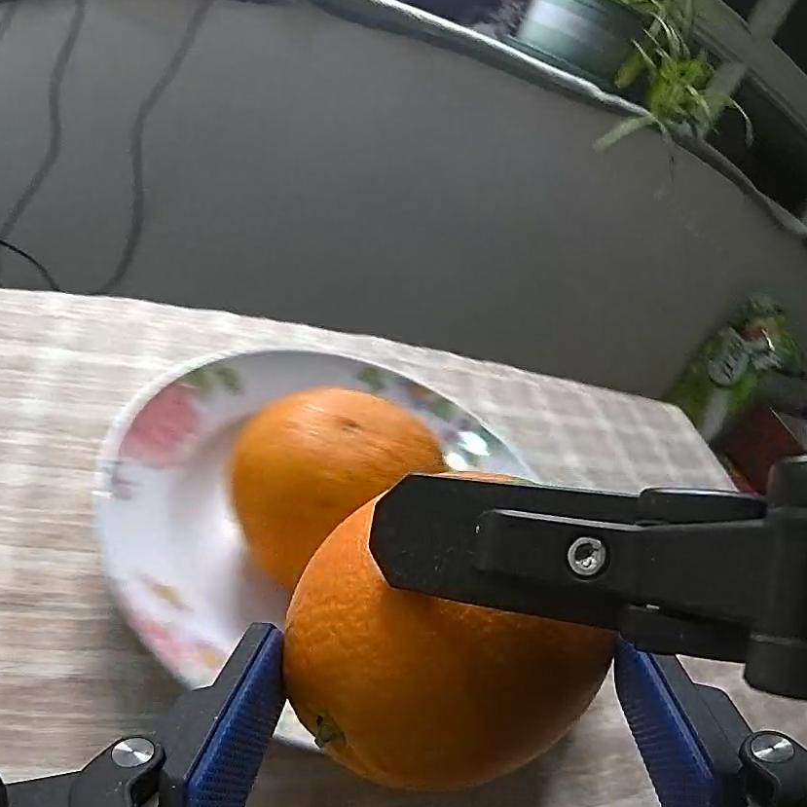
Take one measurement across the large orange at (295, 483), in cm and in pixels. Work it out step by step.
Actual span ≈ 6.5 cm
Opposite edges: (241, 526), (394, 405)
Span in the image = sqrt((394 - 241)^2 + (526 - 405)^2) = 195 px
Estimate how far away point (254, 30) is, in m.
0.39
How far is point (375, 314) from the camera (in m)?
0.67
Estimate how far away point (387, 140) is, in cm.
51.6
